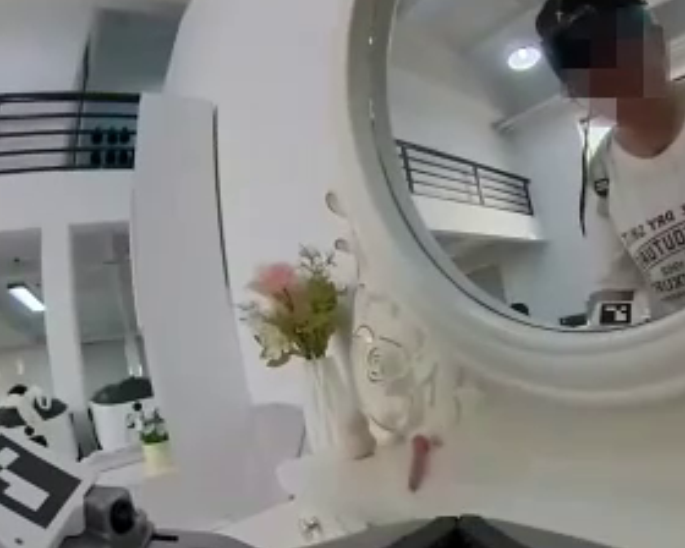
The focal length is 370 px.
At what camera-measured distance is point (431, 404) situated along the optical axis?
36.0 cm

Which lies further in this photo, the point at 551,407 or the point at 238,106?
the point at 238,106

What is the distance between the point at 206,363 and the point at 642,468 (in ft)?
3.615

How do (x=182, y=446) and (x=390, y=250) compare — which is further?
(x=182, y=446)

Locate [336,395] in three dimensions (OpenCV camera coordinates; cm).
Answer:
(-1.3, 16.7, 50.7)

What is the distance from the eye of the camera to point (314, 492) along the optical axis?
365mm

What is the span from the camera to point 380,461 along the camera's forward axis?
0.361 metres

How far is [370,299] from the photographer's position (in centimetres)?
44.1

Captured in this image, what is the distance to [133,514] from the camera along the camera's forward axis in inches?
7.29

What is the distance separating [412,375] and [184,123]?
1.236m

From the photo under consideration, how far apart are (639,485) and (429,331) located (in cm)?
23.1

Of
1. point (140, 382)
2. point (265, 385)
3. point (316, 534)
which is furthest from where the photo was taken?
point (140, 382)

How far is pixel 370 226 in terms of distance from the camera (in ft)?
1.399

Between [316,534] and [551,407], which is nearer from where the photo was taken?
[551,407]

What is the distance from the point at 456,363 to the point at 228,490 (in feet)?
3.175

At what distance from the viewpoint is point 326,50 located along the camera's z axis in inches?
20.48

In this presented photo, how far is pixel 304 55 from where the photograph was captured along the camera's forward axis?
2.034 ft

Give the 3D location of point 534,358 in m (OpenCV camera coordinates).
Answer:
(0.140, 0.061, 0.241)

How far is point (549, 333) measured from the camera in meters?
0.242

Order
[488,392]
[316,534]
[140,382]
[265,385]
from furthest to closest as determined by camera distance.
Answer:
1. [140,382]
2. [265,385]
3. [316,534]
4. [488,392]

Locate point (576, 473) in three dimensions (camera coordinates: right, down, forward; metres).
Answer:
(0.167, 0.148, 0.209)

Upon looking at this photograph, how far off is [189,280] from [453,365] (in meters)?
0.984

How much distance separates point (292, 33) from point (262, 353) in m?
0.581
